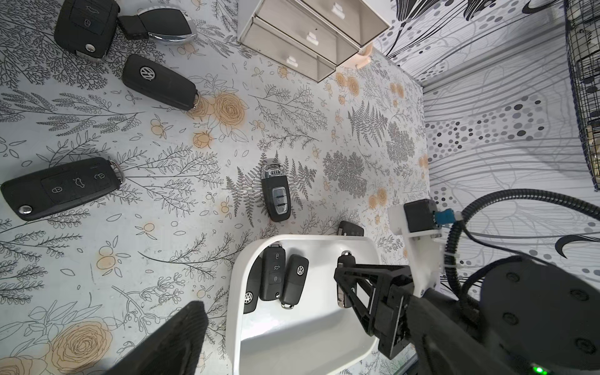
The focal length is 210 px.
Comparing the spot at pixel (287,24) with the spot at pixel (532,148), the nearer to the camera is the spot at pixel (287,24).
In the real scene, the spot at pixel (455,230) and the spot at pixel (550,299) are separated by 9.1 centimeters, point to point.
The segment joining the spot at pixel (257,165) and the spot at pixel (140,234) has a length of 15.4 centimeters.
